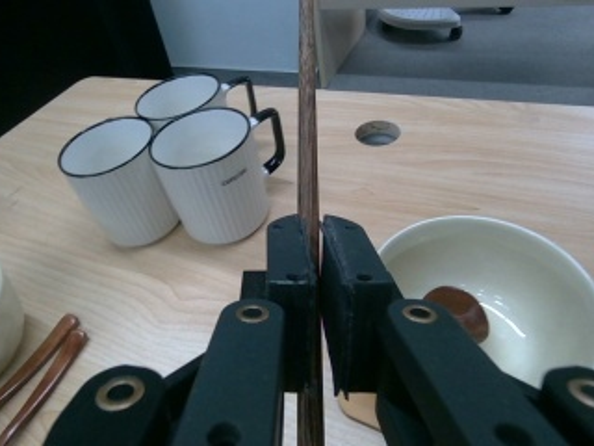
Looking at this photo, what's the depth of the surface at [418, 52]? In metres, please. 1.817 metres
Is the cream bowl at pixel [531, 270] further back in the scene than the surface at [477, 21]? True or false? false
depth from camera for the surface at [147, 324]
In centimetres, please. 32.0 centimetres
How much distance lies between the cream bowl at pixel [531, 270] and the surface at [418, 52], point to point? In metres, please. 1.792 metres
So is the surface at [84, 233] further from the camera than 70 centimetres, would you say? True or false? false
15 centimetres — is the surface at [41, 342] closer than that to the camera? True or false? false
